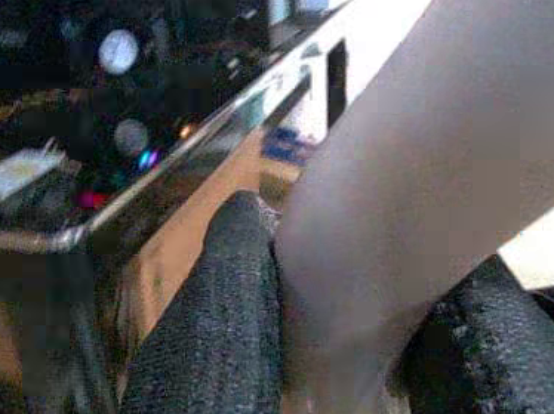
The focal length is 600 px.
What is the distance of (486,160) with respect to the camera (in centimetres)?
5.7

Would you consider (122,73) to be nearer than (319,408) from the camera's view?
No

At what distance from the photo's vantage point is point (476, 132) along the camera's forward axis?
2.24 inches

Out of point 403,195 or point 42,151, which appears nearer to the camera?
point 403,195

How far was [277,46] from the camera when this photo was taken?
95.1 cm

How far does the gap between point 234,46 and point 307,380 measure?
0.877 m

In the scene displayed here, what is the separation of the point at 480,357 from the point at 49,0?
903 mm

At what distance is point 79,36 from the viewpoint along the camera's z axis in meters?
0.799

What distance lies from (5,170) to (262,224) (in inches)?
20.80

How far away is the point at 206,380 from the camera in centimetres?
5.9

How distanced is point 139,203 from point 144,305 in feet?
0.352

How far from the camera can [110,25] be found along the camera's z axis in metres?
0.772

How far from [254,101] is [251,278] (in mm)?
774

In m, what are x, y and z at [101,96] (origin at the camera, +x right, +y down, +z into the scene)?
(-0.229, -0.144, 0.781)

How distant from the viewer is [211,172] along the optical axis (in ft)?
2.347

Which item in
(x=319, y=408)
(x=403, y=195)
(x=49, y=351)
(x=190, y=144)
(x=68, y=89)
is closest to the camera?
(x=403, y=195)

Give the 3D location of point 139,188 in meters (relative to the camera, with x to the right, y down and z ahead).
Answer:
(-0.122, -0.017, 0.539)

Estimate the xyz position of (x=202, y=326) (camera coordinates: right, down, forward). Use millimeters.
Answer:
(-8, 12, 63)

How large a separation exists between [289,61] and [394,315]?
93.4cm

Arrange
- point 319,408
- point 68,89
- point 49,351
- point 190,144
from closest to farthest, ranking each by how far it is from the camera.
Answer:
point 319,408 → point 49,351 → point 190,144 → point 68,89

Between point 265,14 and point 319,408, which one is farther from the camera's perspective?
point 265,14

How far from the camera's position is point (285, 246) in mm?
74

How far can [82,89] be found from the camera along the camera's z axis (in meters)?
0.811
